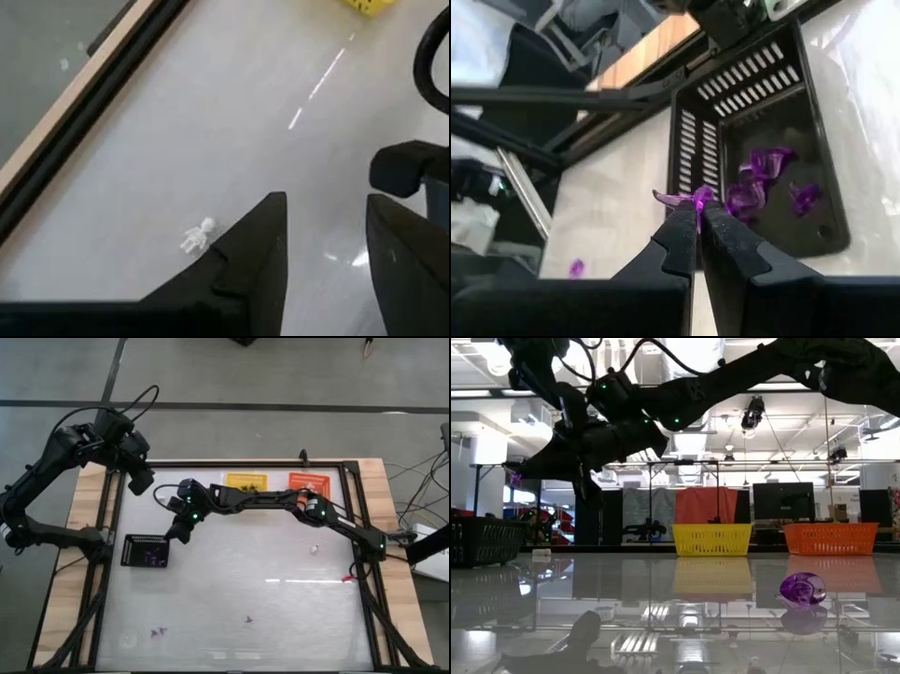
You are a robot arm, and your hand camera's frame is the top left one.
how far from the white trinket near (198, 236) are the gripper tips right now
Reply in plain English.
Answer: 28.4 cm away.
